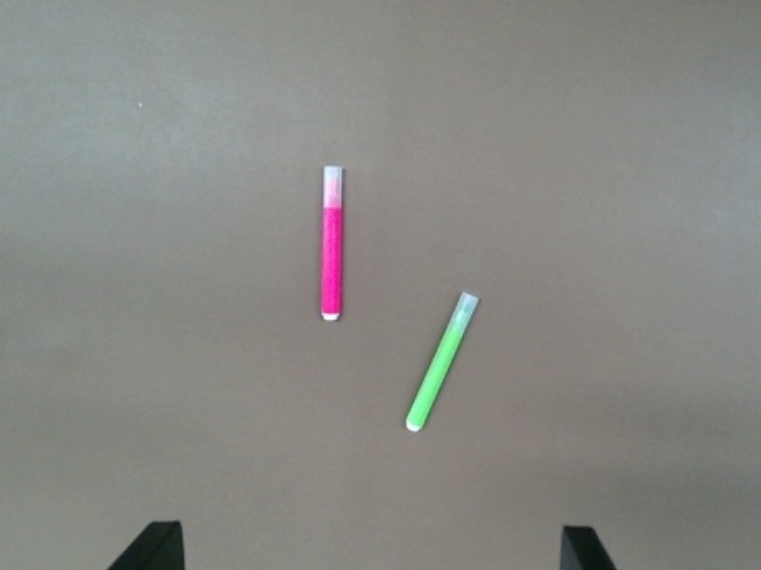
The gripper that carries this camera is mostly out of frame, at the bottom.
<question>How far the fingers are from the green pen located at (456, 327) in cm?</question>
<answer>About 40.2 centimeters.</answer>
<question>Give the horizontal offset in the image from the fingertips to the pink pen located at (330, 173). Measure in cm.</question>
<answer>Left 6.4 centimeters.</answer>
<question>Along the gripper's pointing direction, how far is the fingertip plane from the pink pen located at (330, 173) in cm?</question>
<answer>About 40.6 centimeters.</answer>
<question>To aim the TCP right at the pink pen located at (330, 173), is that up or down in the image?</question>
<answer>Up.</answer>
